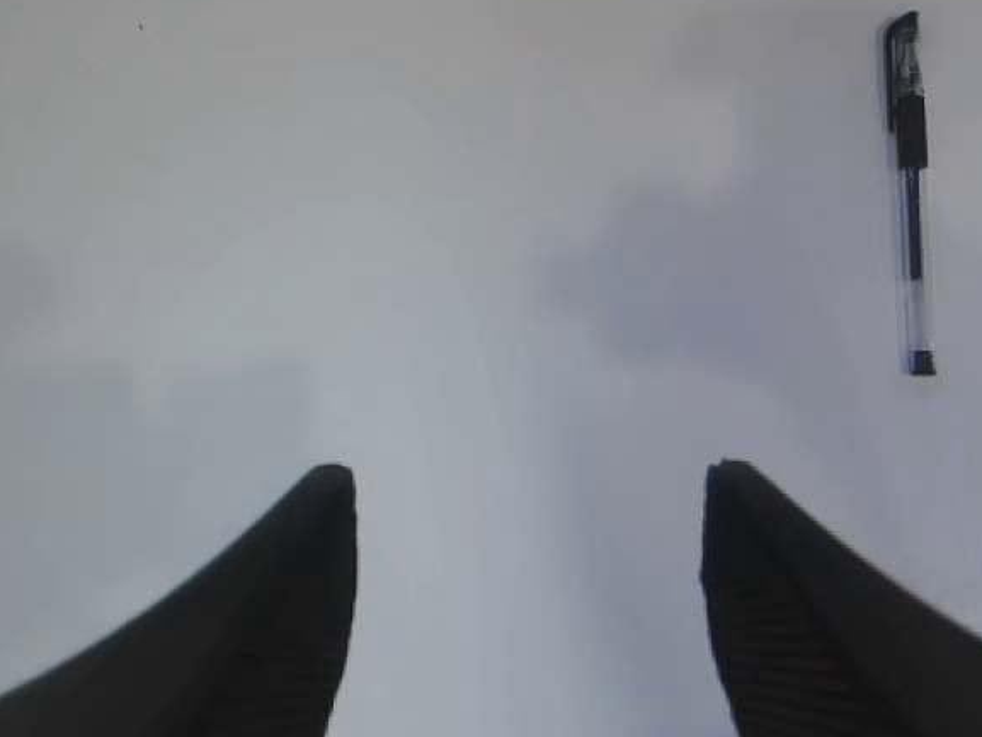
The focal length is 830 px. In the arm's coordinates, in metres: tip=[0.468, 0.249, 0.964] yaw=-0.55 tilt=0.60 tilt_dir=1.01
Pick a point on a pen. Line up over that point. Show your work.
Pen: at (909, 196)
Going straight down, the gripper lands at: (516, 510)
Gap right in the picture ≈ 0.154 m
Gap up in the picture ≈ 0.122 m
Picture right, in the arm's axes = (cos(yaw), sin(yaw)) = (cos(-0.55), sin(-0.55)) = (0.853, -0.523)
Picture up, in the arm's axes = (-sin(yaw), cos(yaw)) = (0.523, 0.853)
Move = gap right · picture right + gap up · picture up = 0.154 · (0.853, -0.523) + 0.122 · (0.523, 0.853) = (0.195, 0.024) m
Goal = tip + move = (0.468, 0.249) + (0.195, 0.024) = (0.663, 0.273) m
Distance to move = √(0.195² + 0.024²) = 0.196 m
Already lined up (within 0.02 m)? 0.196 ≥ 0.02, so no
